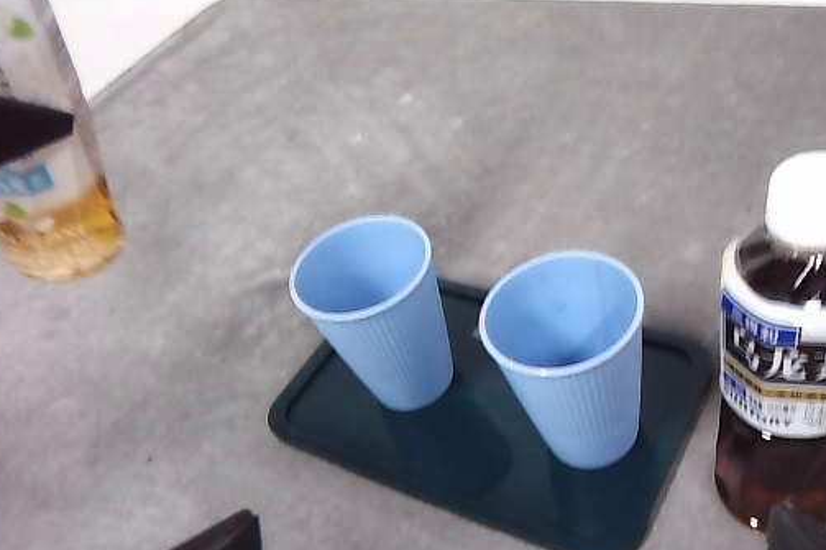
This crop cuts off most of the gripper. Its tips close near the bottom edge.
In the gripper's frame, where vertically is the held bottle located at (35, 161) compared with the gripper's line of pointing?
A. up 3.7 cm
B. down 3.7 cm
-> A. up 3.7 cm
Along the approach axis only, how far from the fingertips to the tray located at (468, 455)?
A. 29.1 cm
B. 54.7 cm
C. 15.5 cm
D. 8.2 cm
-> A. 29.1 cm
How far do the fingertips need to slide left or right to match up with the tray located at (468, 455)?
A. right 2.8 cm
B. left 2.8 cm
-> B. left 2.8 cm
For alignment with the held bottle located at (35, 161), is a rightward move of the end effector required?
A. Yes
B. No
-> B. No
How far ahead of the fingertips is the held bottle located at (35, 161), measured along the gripper's pointing direction?
A. 10.1 cm
B. 19.3 cm
-> B. 19.3 cm
